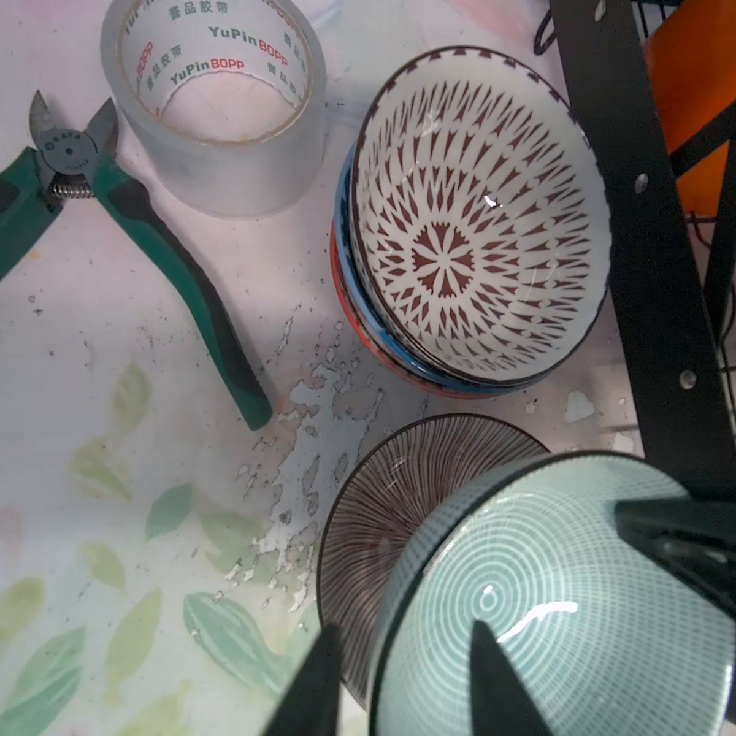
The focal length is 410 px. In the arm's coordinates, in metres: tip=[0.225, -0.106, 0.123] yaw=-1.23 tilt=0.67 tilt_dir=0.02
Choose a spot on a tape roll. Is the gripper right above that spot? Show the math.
Tape roll: pixel (168, 42)
Where the gripper would land: (396, 642)
Error right in the picture ≈ -0.090 m
Error up in the picture ≈ 0.233 m
Picture right, in the arm's axes = (cos(yaw), sin(yaw)) = (cos(-1.23), sin(-1.23)) = (0.334, -0.942)
Picture up, in the arm's axes = (-sin(yaw), cos(yaw)) = (0.942, 0.334)
Move = error right * picture right + error up * picture up = -0.090 * (0.334, -0.942) + 0.233 * (0.942, 0.334) = (0.189, 0.163) m
New position = tip + move = (0.225, -0.106) + (0.189, 0.163) = (0.414, 0.057) m
Distance to move = sqrt(0.189^2 + 0.163^2) = 0.250 m
Lined up (within 0.02 m)? 0.250 >= 0.02, so no
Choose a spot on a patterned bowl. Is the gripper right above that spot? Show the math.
Patterned bowl: pixel (479, 210)
Where the gripper would land: (396, 642)
Error right in the picture ≈ 0.058 m
Error up in the picture ≈ 0.152 m
Picture right, in the arm's axes = (cos(yaw), sin(yaw)) = (cos(-1.23), sin(-1.23)) = (0.334, -0.942)
Picture up, in the arm's axes = (-sin(yaw), cos(yaw)) = (0.942, 0.334)
Move = error right * picture right + error up * picture up = 0.058 * (0.334, -0.942) + 0.152 * (0.942, 0.334) = (0.163, -0.004) m
New position = tip + move = (0.225, -0.106) + (0.163, -0.004) = (0.388, -0.110) m
Distance to move = sqrt(0.163^2 + (-0.004)^2) = 0.163 m
Lined up (within 0.02 m)? 0.163 >= 0.02, so no
